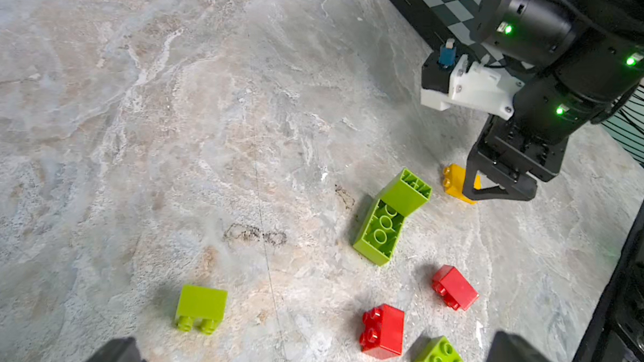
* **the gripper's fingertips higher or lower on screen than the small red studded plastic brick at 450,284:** lower
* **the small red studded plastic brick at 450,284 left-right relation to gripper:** right
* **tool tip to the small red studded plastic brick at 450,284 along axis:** 18.1 cm
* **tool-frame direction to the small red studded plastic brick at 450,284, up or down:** down
